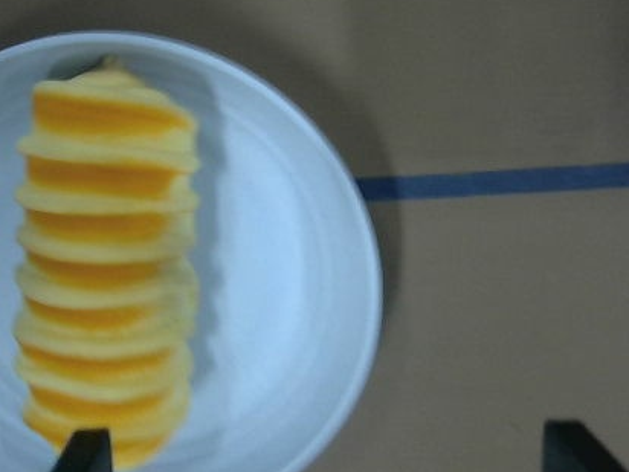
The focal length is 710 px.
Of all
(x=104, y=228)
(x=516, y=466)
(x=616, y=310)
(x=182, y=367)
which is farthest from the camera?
(x=516, y=466)

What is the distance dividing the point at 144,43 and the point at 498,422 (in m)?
0.213

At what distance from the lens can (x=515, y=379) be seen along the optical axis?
0.308 m

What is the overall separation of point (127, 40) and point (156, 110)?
2.7cm

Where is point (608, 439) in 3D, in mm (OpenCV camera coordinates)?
(125, 86, 317)

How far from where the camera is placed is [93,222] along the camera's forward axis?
9.30 inches

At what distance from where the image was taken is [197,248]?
286 millimetres

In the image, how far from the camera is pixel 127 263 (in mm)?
242

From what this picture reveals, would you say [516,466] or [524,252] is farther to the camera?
[516,466]

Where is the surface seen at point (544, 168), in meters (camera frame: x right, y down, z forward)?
(0.089, -0.026, 0.280)

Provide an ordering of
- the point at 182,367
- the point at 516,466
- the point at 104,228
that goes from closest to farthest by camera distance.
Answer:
the point at 104,228
the point at 182,367
the point at 516,466

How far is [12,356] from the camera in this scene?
298 mm

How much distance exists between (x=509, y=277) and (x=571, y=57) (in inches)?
3.51

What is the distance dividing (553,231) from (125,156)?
0.552 feet

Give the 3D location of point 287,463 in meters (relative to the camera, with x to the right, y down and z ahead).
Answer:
(-0.011, 0.091, 0.293)

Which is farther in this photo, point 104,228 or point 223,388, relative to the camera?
point 223,388

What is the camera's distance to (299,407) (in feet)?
0.971

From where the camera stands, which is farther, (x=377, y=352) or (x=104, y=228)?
(x=377, y=352)

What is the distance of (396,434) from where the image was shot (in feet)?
1.035

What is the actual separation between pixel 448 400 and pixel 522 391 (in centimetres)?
3.1

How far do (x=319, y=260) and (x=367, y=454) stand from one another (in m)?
0.094

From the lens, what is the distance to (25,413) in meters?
0.272

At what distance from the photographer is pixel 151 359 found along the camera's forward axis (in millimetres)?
257
